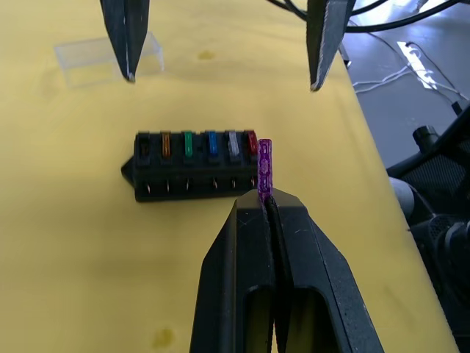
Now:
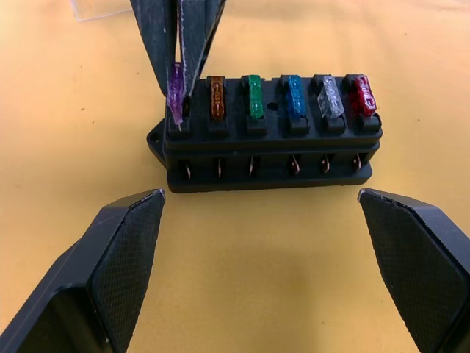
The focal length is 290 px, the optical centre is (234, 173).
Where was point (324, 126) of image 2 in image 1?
[229, 161]
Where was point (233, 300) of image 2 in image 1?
[175, 264]
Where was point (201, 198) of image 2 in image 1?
[156, 206]
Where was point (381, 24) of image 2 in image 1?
[280, 93]
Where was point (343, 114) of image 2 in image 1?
[239, 154]
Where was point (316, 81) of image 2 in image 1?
[225, 134]
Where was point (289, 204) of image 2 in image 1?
[212, 209]
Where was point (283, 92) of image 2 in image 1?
[206, 140]
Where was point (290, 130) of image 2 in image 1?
[209, 163]
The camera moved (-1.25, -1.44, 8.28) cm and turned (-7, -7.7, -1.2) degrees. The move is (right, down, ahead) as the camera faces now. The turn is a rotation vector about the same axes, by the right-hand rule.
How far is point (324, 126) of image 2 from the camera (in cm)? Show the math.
Match in image 1: (229, 161)
Lens distortion: small
With the camera's turn undone = (229, 161) rotated by (7, 7.7, 1.2) degrees = (269, 125)
Parallax in x = 269 - 324 = -55 px
Pixels from centre = 269 - 234 = 35 px
Depth = (focal length · move right - pixels from centre · move ahead) / parallax = (290 · (-1.25) - 35 · 8.28) / (-55) = (-362.5 - 289.8) / (-55) = -652.3 / (-55) = 11.9 cm
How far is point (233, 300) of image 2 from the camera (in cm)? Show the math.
Match in image 1: (175, 264)
Lens distortion: small
With the camera's turn undone = (175, 264) rotated by (7, 7.7, 1.2) degrees = (214, 224)
Parallax in y = 224 - 300 = -76 px
Pixels from centre = 224 - 173 = 51 px
Depth = (focal length · move down - pixels from centre · move ahead) / parallax = (290 · (-1.44) - 51 · 8.28) / (-76) = (-417.6 - 422.28) / (-76) = -839.88 / (-76) = 11.1 cm
